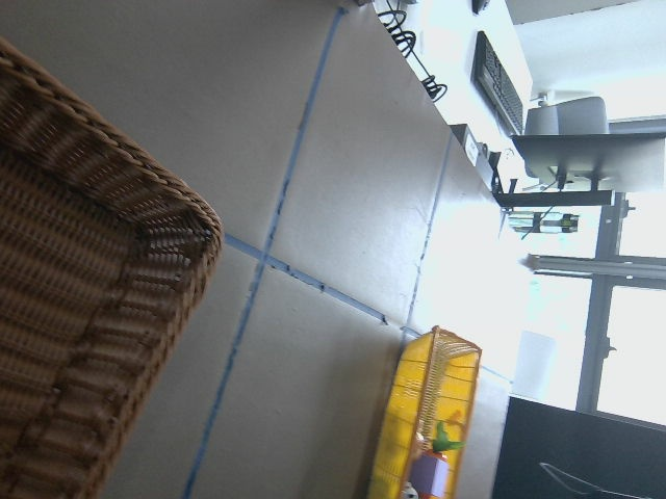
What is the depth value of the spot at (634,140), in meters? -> 1.100 meters
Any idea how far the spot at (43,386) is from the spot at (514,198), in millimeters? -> 1313 millimeters
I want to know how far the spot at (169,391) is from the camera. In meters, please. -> 0.452 meters
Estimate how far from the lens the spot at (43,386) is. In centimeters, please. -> 35.0 centimeters
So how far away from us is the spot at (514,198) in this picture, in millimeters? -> 1406 millimeters
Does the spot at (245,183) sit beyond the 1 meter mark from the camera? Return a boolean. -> false
